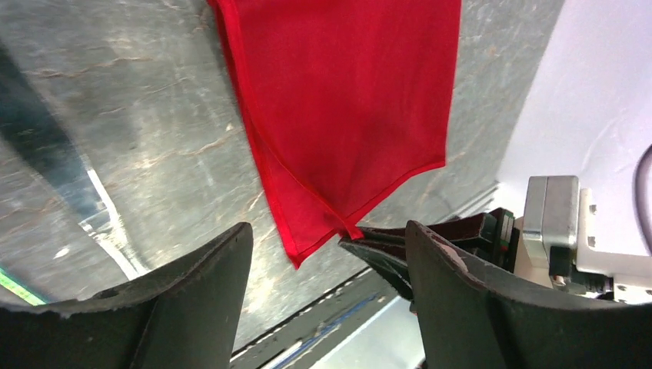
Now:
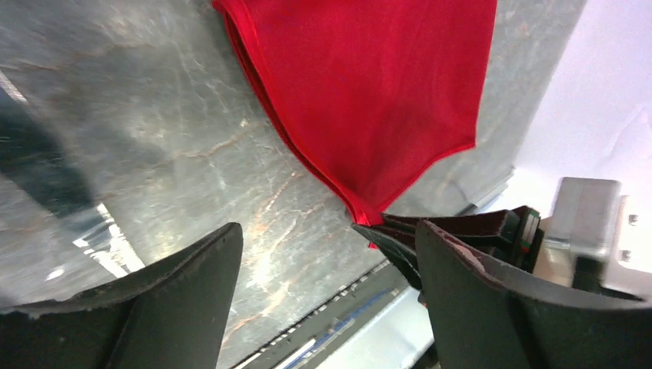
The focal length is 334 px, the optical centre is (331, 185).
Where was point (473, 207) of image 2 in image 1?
[457, 218]
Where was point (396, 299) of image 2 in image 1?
[383, 307]
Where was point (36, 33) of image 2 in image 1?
[60, 48]
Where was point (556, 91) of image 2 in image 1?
[532, 108]
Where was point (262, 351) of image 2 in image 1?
[248, 348]
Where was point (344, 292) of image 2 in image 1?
[328, 295]
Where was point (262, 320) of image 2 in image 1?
[248, 316]
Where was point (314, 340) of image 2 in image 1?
[300, 343]
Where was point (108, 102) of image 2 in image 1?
[113, 105]
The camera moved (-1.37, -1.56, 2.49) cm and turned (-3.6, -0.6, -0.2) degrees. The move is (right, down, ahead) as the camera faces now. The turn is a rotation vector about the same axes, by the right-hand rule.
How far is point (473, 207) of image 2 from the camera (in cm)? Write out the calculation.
Match in image 1: (457, 218)
Lens distortion: small
Without the rotation = (457, 218) rotated by (3.6, 0.6, 0.2) degrees = (460, 197)
Parallax in x = 460 - 473 = -13 px
Pixels from centre = 460 - 331 = 129 px
Depth = (focal length · move right - pixels from centre · move ahead) / parallax = (334 · (-1.37) - 129 · 2.49) / (-13) = (-457.58 - 321.21) / (-13) = -778.79 / (-13) = 59.9 cm
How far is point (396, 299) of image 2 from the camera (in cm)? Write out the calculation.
Match in image 1: (383, 307)
Lens distortion: small
Without the rotation = (383, 307) rotated by (3.6, 0.6, 0.2) degrees = (385, 284)
Parallax in y = 284 - 299 = -15 px
Pixels from centre = 284 - 185 = 99 px
Depth = (focal length · move down - pixels from centre · move ahead) / parallax = (334 · (-1.56) - 99 · 2.49) / (-15) = (-521.04 - 246.51) / (-15) = -767.55 / (-15) = 51.2 cm
